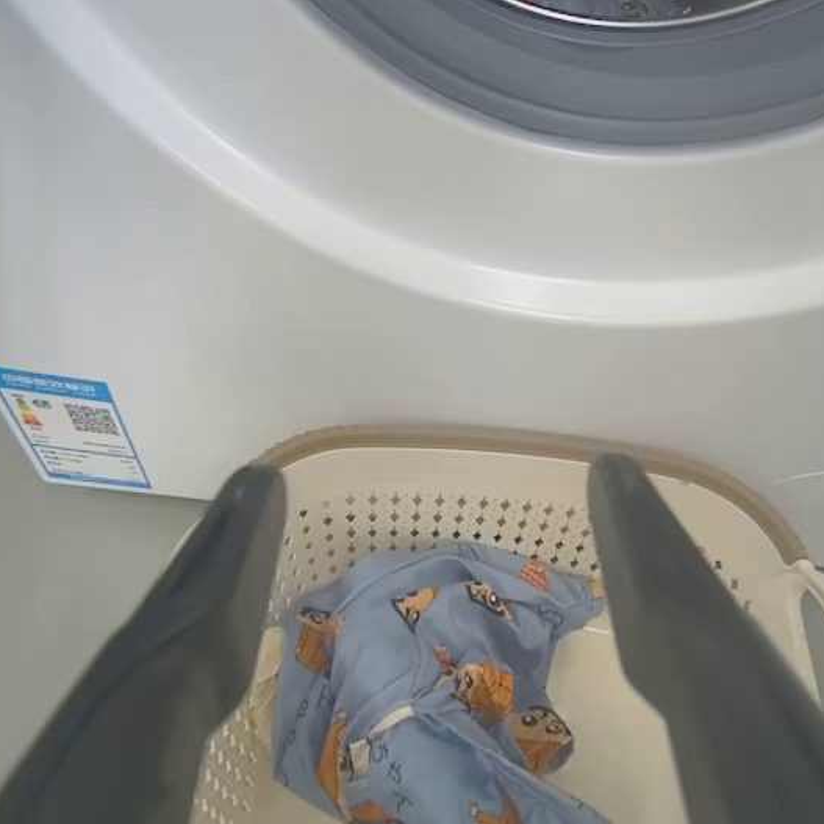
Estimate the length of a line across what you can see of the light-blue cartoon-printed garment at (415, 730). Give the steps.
Real size ≈ 14.2 cm
Opposite edges: (274, 734), (566, 726)
Size in pixels = sqrt((566 - 274)^2 + (734 - 726)^2) = 292 px
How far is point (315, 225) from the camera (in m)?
0.31
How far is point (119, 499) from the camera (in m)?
0.48
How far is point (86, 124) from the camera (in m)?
0.27
